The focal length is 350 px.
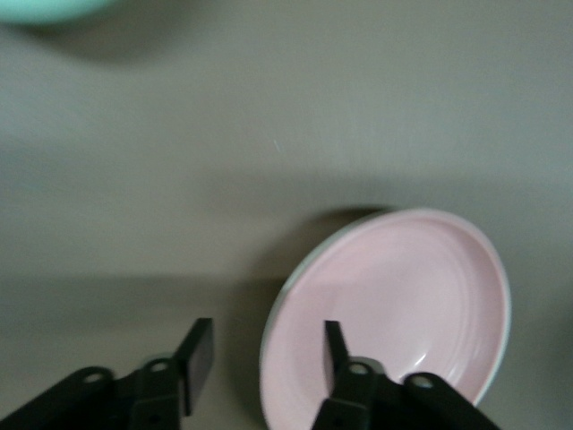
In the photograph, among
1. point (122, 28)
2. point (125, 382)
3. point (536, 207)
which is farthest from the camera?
point (536, 207)

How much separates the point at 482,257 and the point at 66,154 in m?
0.278

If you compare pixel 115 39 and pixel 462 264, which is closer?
pixel 115 39

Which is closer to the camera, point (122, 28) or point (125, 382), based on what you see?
point (125, 382)

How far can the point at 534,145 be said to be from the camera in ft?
0.902

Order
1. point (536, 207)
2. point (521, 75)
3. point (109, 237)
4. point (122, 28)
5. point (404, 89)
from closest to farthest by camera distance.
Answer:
1. point (122, 28)
2. point (109, 237)
3. point (404, 89)
4. point (521, 75)
5. point (536, 207)

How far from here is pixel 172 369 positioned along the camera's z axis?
115 mm

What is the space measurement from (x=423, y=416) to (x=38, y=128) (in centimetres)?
22.3

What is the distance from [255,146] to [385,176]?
0.095 metres

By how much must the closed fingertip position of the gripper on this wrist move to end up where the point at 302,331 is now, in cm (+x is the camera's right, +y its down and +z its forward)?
(1.9, 1.1, 6.3)

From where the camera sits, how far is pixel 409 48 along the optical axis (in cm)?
23.3

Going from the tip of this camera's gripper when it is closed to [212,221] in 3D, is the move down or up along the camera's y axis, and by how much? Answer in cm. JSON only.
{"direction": "up", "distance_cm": 6.0}

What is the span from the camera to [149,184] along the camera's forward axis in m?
0.207

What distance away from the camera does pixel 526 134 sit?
0.890 feet

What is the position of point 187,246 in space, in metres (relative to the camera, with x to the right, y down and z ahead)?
(-0.064, 0.018, 0.220)

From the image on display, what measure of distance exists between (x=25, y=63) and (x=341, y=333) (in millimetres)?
208

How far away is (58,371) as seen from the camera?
21.3 centimetres

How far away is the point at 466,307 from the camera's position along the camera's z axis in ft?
0.866

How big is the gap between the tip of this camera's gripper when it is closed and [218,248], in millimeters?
83

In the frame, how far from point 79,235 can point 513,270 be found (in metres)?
0.330

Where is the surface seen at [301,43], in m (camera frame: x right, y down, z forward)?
(0.007, -0.109, 0.214)

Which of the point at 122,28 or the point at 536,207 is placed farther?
the point at 536,207

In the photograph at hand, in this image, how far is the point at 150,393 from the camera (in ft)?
0.316

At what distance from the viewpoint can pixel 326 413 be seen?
0.087 metres

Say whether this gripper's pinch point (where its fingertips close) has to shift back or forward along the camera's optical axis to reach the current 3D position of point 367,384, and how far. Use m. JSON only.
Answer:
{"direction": "back", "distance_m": 0.057}

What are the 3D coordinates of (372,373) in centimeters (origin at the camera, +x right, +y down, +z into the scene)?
(2.8, 5.1, 11.5)

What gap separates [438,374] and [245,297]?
16.5cm
